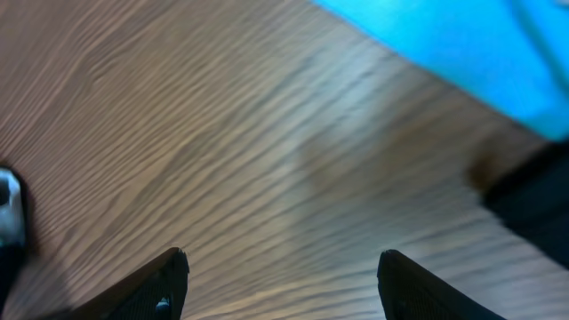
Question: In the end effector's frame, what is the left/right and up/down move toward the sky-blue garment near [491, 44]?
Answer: 9.8 centimeters right, 6.4 centimeters up.

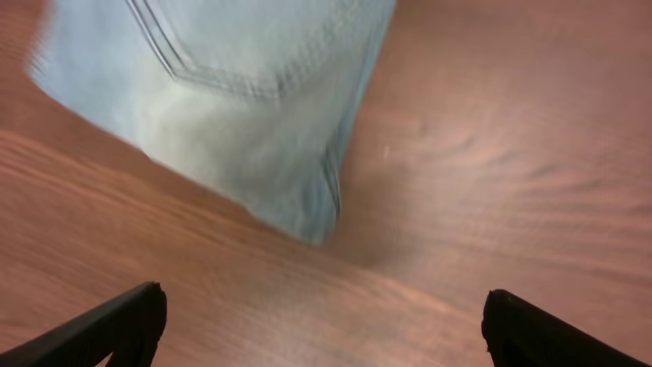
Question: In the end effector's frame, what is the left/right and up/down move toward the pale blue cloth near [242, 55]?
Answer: 6.4 centimeters left, 5.0 centimeters up.

